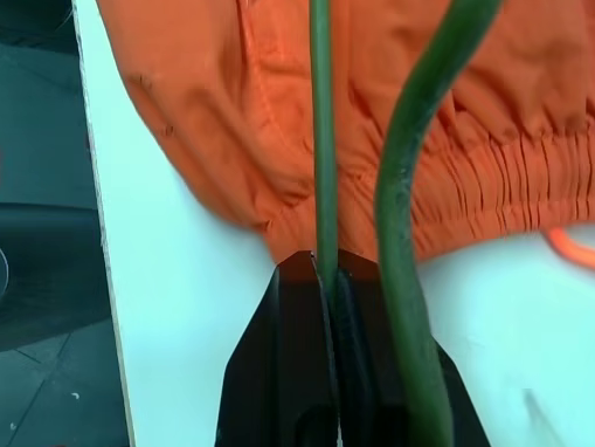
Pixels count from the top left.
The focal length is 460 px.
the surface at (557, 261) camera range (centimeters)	12.4
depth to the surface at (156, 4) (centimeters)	11.5
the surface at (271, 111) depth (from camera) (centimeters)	11.5
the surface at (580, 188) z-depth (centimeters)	11.3
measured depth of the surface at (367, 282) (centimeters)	7.5
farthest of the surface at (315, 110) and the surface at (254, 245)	surface at (254, 245)
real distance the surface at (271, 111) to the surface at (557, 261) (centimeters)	8.4
